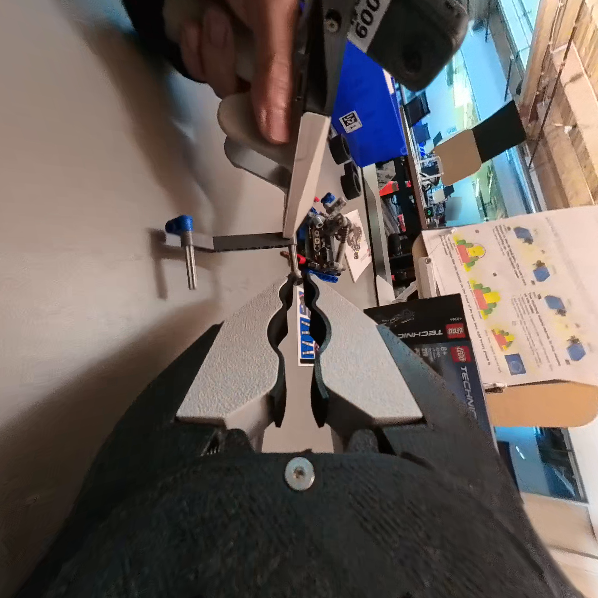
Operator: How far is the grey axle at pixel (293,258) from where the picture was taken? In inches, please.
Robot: ~6.1 inches
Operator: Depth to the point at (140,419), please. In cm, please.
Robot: ~6.3 centimeters
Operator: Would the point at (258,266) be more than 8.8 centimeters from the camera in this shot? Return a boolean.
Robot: true
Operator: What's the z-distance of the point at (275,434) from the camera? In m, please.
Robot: ~0.192 meters
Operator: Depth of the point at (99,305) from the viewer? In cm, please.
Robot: ~11.1 centimeters
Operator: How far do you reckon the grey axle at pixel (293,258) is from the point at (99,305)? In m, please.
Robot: ~0.099 meters
